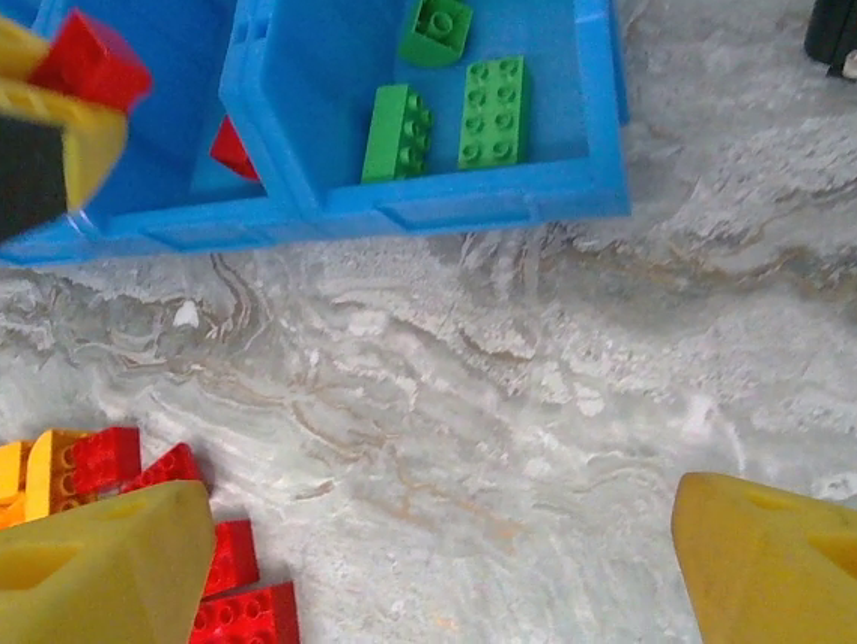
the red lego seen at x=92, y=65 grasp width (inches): 1.4
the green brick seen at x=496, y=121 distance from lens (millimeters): 300
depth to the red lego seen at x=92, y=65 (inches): 8.2
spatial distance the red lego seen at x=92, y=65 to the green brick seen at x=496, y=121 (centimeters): 17.9
